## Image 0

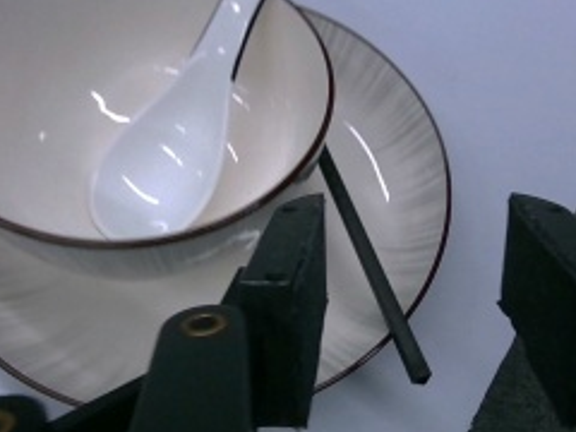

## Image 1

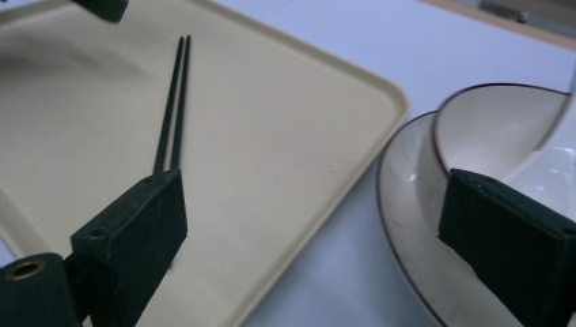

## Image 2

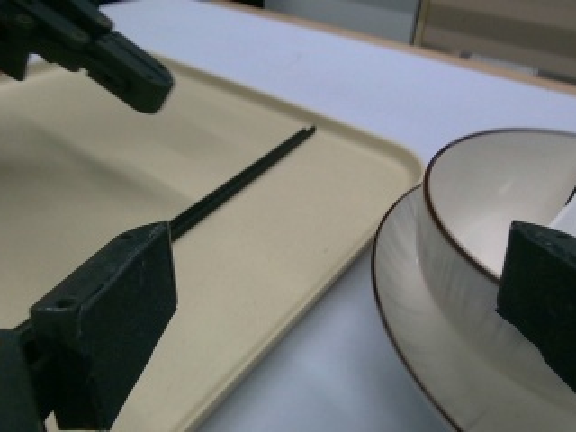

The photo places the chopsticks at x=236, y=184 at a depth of 24.9 centimeters.
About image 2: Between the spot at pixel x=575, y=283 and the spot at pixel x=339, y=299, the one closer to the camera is the spot at pixel x=575, y=283.
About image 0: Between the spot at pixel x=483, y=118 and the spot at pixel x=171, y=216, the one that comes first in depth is the spot at pixel x=171, y=216.
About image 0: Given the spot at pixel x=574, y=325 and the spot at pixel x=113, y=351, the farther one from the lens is the spot at pixel x=113, y=351.
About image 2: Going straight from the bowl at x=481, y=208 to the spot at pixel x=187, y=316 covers 13.9 centimeters.
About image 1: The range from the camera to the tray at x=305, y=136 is 21.9 centimeters.
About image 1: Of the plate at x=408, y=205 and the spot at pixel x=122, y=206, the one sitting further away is the plate at x=408, y=205.
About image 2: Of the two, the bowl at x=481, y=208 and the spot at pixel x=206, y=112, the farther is the spot at pixel x=206, y=112.
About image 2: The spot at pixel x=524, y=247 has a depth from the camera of 8.2 centimeters.
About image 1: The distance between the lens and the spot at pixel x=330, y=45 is 30.9 centimeters.
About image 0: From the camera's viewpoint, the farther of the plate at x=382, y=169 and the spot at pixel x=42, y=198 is the plate at x=382, y=169.
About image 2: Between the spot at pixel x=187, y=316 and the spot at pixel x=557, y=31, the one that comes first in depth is the spot at pixel x=187, y=316.
